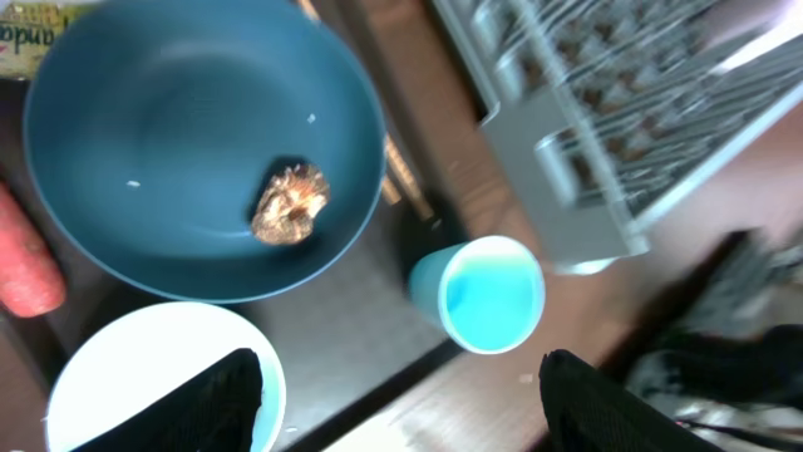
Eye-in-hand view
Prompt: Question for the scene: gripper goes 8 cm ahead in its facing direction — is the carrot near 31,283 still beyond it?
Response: yes

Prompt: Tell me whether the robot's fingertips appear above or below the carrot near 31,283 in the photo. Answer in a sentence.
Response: In the photo, the robot's fingertips are below the carrot near 31,283.

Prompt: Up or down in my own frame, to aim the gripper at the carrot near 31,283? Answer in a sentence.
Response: It's down.

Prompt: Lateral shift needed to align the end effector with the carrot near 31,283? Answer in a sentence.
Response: I'd say 21.0 cm left.

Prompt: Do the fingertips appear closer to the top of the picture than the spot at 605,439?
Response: Yes.

